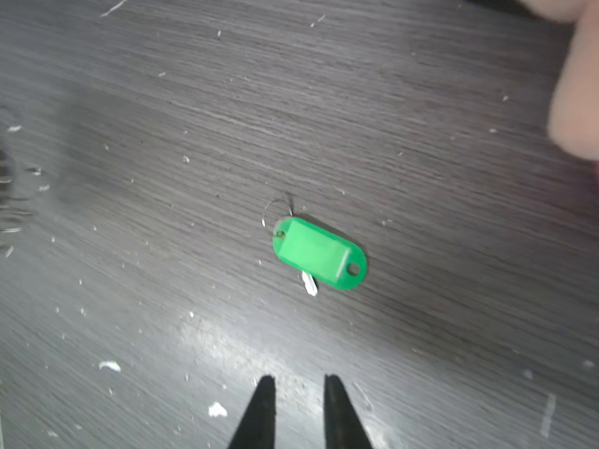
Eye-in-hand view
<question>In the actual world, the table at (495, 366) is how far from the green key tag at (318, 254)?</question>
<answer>~89 mm.</answer>
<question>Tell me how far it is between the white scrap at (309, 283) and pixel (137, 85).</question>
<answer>~158 mm.</answer>
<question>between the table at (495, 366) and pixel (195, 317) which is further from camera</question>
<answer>Pixel (195, 317).</answer>
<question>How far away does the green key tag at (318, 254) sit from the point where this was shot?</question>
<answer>~149 mm.</answer>
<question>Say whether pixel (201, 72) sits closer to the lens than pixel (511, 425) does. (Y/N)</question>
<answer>N.</answer>
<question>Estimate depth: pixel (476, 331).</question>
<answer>~132 mm.</answer>
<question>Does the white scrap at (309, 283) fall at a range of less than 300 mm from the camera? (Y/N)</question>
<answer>Y.</answer>
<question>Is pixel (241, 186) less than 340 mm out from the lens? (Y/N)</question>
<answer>Y.</answer>
